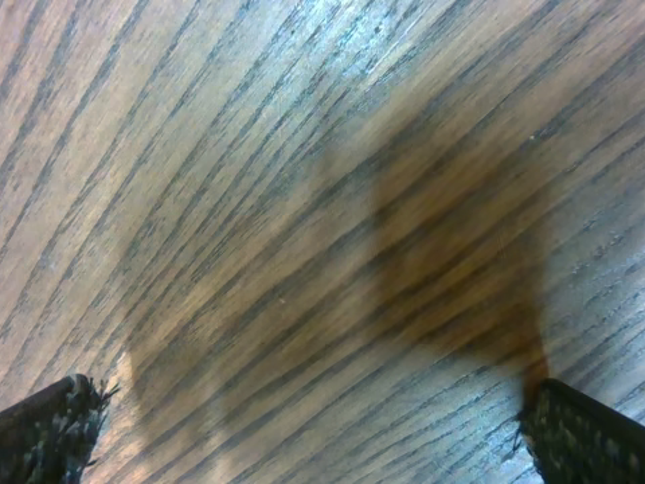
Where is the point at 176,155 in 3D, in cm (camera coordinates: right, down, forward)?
(-3.3, -1.9, 9.7)

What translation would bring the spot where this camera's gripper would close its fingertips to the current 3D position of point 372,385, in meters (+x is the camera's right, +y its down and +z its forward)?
(0.012, 0.000, 0.009)

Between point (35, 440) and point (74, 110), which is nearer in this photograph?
point (35, 440)

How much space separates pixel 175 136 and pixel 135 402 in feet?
0.240

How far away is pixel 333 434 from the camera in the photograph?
10.9cm

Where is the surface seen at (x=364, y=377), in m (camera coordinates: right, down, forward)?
(0.010, 0.032, 0.104)

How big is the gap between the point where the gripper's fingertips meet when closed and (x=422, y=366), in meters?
0.025

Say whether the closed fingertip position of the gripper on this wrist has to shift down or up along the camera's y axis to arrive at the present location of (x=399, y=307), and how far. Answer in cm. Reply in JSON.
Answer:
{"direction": "up", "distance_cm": 2.0}

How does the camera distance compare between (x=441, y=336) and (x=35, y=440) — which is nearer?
(x=35, y=440)

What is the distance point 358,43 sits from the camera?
0.277ft

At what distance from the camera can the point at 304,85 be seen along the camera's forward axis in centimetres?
8.8

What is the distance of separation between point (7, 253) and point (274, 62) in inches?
3.41

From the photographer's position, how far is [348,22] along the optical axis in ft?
0.275

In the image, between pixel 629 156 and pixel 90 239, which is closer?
pixel 629 156

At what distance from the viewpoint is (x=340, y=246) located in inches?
3.78

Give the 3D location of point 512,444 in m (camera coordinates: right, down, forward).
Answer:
(0.044, 0.047, 0.101)

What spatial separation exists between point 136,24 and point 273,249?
0.056 metres

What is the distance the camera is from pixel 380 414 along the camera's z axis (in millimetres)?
106

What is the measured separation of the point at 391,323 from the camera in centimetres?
9.9

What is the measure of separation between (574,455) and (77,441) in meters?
0.096

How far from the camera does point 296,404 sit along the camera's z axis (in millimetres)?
109

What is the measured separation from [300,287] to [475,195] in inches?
1.69

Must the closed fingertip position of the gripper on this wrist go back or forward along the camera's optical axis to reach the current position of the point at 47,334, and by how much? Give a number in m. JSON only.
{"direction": "forward", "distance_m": 0.023}

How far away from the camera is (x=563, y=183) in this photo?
3.33 inches

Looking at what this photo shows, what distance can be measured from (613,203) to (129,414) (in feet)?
0.420
